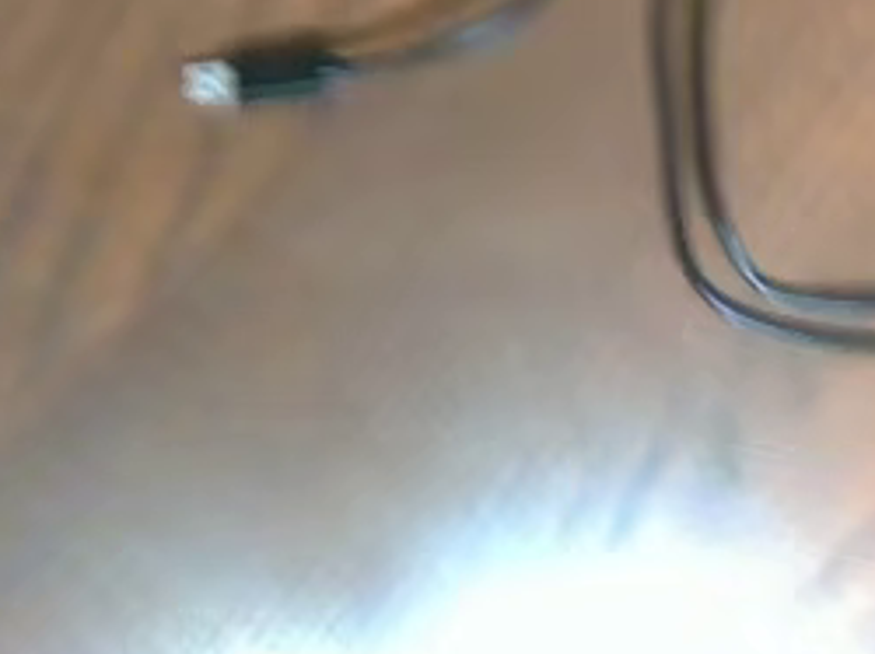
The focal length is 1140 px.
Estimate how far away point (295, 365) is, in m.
0.346
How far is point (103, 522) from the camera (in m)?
0.338
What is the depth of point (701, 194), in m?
0.364
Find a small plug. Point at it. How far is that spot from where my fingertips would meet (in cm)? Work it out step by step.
Where the fingertips would meet: at (445, 586), depth ≈ 9.5 cm
Small plug: at (292, 68), depth ≈ 34.1 cm
Forward = object depth - fingertip depth = 34.1 - 9.5 = 24.6 cm
Right of the fingertips ≈ -4.7 cm
Down from the fingertips ≈ -6.5 cm
Distance = √(forward² + right² + down²) = √(24.6² + (-4.7)² + (-6.5)²) = 25.9 cm
